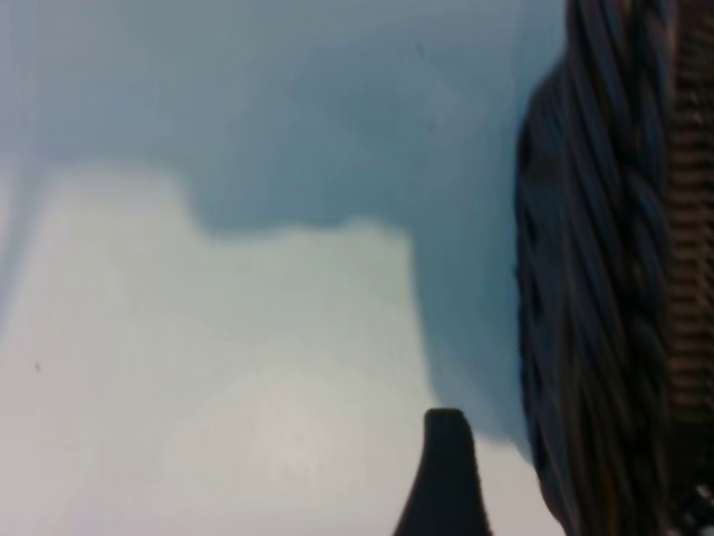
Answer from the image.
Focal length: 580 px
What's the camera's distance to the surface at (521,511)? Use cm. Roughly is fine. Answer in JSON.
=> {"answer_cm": 18}
